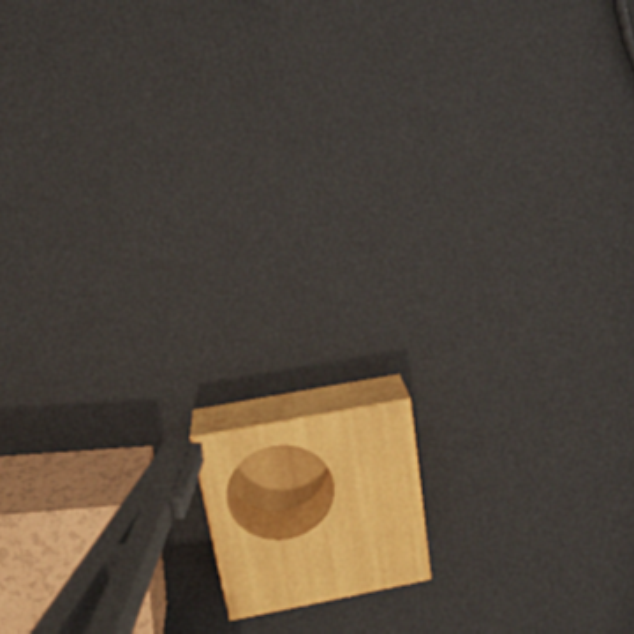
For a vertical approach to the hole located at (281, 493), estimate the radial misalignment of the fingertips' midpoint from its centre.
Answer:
85 mm
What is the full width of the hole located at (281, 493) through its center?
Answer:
36 mm
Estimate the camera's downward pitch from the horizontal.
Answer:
71 deg
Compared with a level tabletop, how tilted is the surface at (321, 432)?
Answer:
0 deg
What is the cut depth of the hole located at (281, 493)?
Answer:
19 mm
